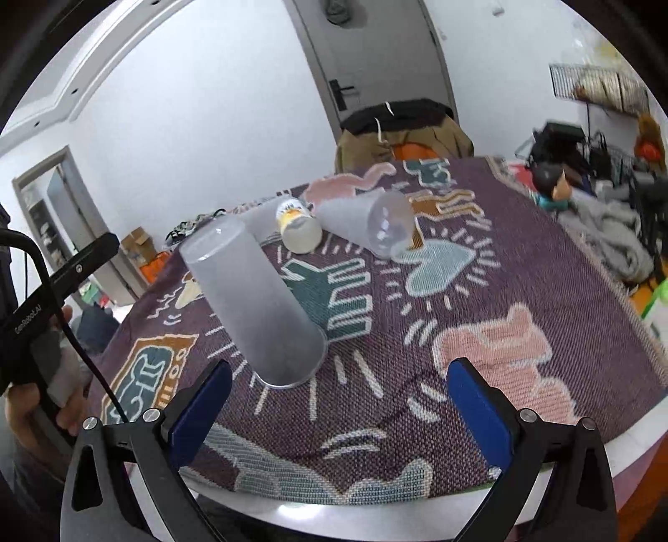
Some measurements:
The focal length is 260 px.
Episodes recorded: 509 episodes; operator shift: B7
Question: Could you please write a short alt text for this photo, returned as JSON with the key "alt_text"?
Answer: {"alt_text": "Wide-angle view past two dark gripper jaws of translucent cups and a small bottle lying on a patterned cloth in a white-walled room."}

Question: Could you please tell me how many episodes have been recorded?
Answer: 509 episodes

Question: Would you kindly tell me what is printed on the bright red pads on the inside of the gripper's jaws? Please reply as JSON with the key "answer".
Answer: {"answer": "The pads on the inside of the jaws are blue, not bright red, and no print is plain to see on them."}

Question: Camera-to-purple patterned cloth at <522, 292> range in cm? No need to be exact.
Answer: Around 21 cm.

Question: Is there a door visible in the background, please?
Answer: Yes, there is a closed door behind the table.

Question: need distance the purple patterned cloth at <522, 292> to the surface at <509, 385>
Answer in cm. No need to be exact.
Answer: About 10 cm, straight-line.

